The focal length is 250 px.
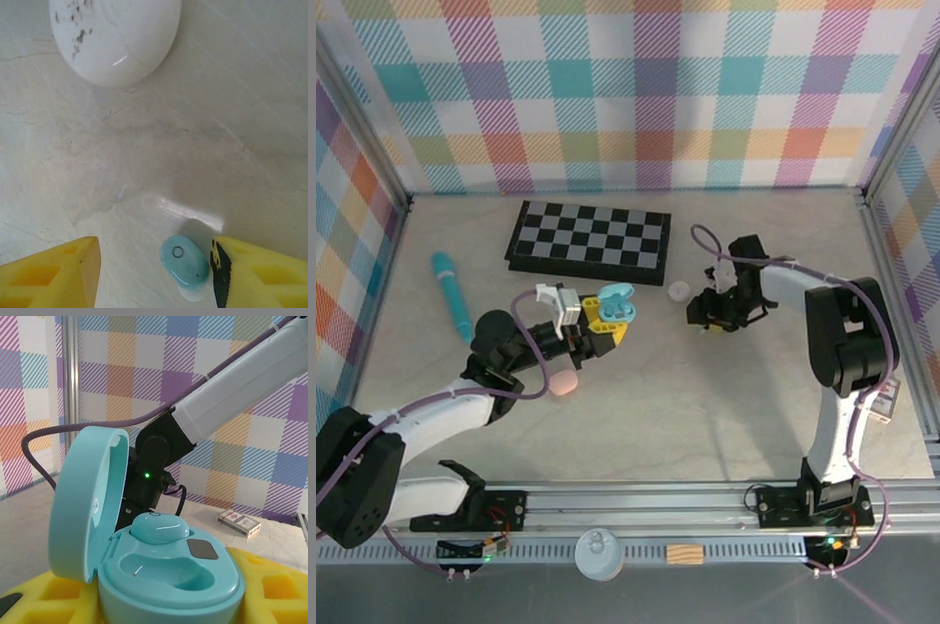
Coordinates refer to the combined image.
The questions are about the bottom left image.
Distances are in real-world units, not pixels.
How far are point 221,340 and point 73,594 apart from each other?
705 mm

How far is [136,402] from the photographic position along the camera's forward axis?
770 millimetres

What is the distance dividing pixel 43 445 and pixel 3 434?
140 millimetres

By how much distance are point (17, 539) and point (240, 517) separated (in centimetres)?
48.6

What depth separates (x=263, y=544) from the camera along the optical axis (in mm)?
535

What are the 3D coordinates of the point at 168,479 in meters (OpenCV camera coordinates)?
(0.022, 0.014, 0.359)

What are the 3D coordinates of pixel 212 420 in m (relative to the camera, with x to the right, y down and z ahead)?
(0.069, -0.059, 0.296)

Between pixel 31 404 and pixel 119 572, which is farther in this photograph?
pixel 31 404

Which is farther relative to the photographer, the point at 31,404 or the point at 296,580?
the point at 31,404

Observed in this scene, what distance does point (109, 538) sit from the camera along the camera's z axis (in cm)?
8.6

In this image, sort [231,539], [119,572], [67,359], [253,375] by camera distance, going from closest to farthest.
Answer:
[119,572] < [253,375] < [231,539] < [67,359]

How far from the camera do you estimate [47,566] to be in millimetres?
432

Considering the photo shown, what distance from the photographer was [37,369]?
0.700 m

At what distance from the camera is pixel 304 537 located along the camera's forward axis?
0.577 m

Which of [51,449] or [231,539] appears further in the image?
[51,449]

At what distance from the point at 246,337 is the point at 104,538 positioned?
0.683 m

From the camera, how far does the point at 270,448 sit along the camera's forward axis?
669 millimetres

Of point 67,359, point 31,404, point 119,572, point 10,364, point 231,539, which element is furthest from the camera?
point 67,359

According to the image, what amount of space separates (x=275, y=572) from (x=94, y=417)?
82.5 cm

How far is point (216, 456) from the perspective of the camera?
2.392 feet

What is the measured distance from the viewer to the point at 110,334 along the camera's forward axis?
2.415ft

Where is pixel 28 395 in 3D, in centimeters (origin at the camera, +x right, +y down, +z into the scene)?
(-33.6, -19.9, 69.1)

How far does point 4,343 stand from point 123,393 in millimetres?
315
